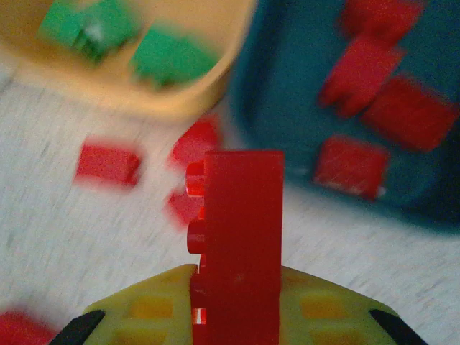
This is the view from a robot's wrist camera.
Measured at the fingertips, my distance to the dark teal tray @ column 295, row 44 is 19.2 centimeters.
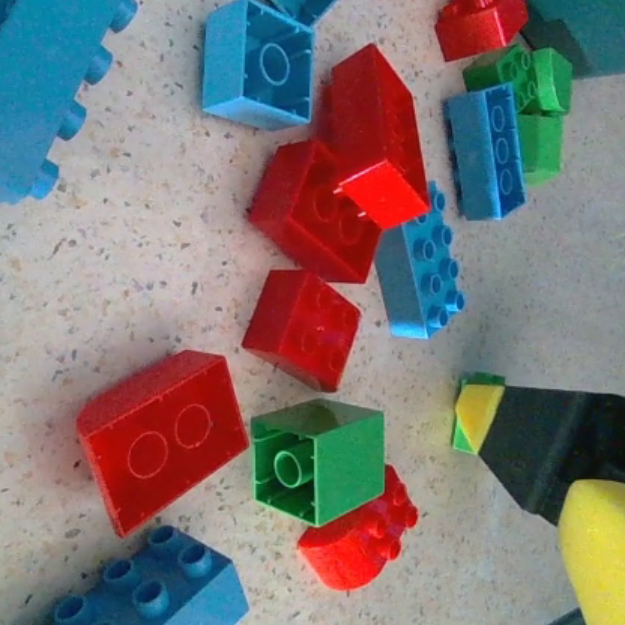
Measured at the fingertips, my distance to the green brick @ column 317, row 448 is 10.2 centimeters.
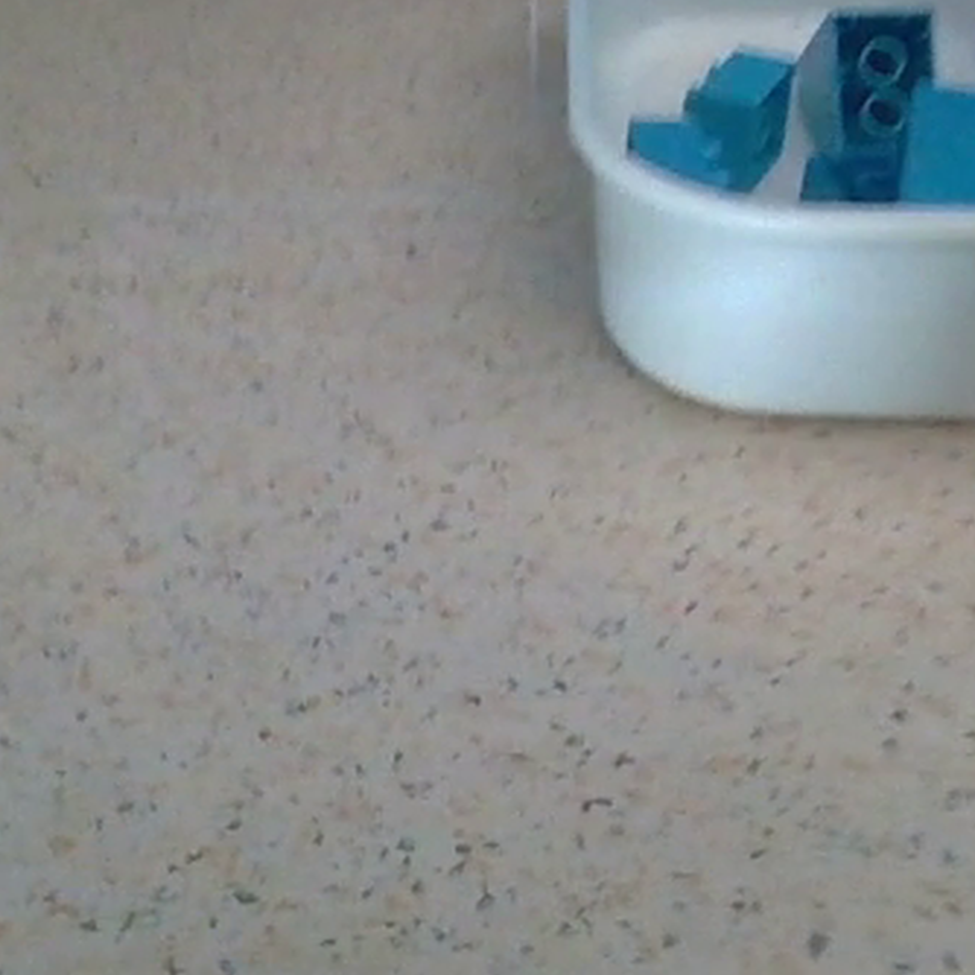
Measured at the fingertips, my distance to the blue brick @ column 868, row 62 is 32.4 centimeters.
